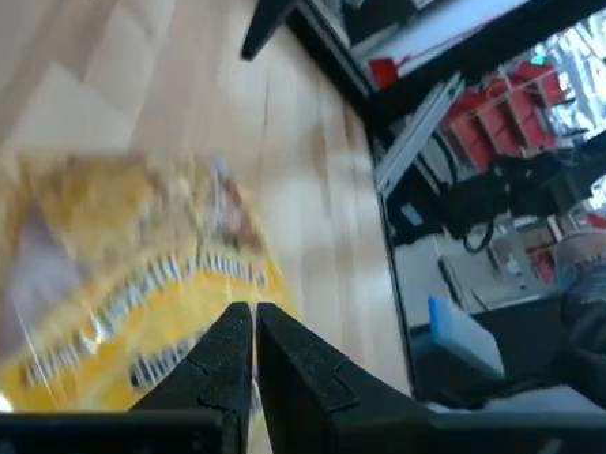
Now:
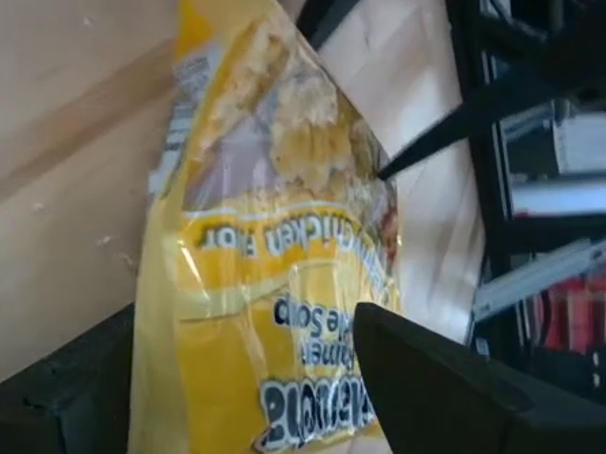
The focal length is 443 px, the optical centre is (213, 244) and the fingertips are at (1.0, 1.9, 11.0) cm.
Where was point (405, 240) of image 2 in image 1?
[273, 177]
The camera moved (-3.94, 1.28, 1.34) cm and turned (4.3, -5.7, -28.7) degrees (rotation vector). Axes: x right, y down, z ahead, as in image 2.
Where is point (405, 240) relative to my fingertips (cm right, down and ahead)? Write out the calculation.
Same point in image 1: (273, 177)
Lens distortion: small
Without the rotation = (273, 177) rotated by (-4.3, 5.7, 28.7) degrees = (334, 257)
Disparity in x = 334 - 405 = -71 px
Pixels from centre = 334 - 213 = 121 px
Depth = (focal length · move right - pixels from centre · move ahead) / disparity = (443 · (-3.94) - 121 · 1.34) / (-71) = (-1745.42 - 162.14) / (-71) = -1907.56 / (-71) = 26.9 cm
Right of the camera = (x - centre x) · depth / focal length = (405 - 213) · 26.9 / 443 = 11.7 cm
Down from the camera = (y - centre y) · depth / focal length = (240 - 244) · 26.9 / 443 = -0.2 cm
Offset = (right, down, depth) - fingertips = (11.7, -0.2, 26.9) - (1.0, 1.9, 11.0) = (10.7, -2.1, 15.9) cm
Between the fingers? no
